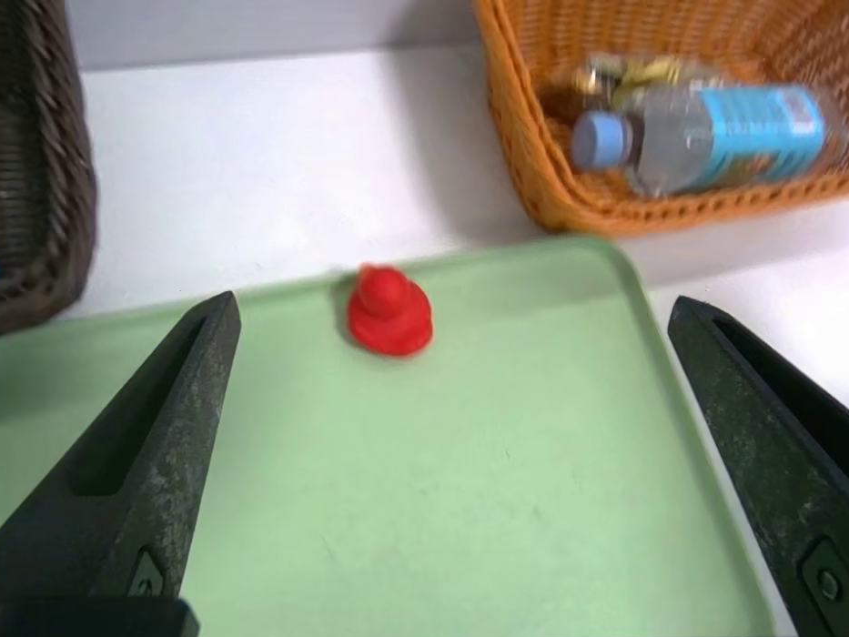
Moving the green tray near (464, 494) toward the red rubber duck: up or down, as seen in the picture?
Answer:
up
Quick one: the red rubber duck narrower than 10 cm?
Answer:
Yes
